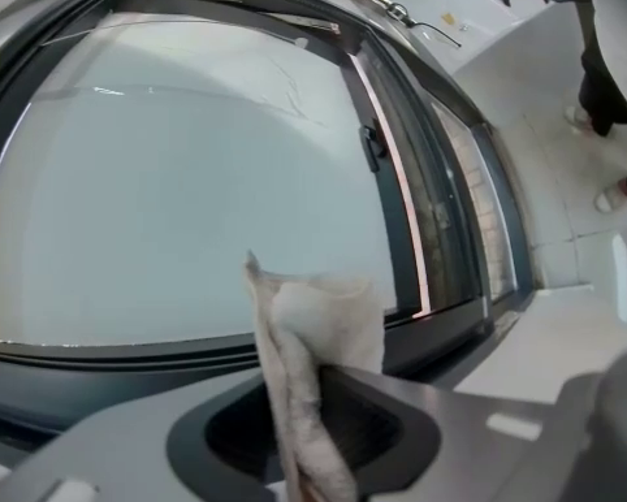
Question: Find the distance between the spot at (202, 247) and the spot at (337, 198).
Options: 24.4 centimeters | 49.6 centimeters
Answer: 24.4 centimeters

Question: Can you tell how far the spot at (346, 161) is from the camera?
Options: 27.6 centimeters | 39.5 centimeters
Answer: 39.5 centimeters

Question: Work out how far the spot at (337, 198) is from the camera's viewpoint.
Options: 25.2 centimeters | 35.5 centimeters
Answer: 35.5 centimeters

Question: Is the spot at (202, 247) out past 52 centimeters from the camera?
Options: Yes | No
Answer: No

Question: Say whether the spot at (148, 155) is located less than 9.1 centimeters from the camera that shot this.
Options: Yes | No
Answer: No

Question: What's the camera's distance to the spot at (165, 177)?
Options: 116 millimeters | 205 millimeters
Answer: 205 millimeters

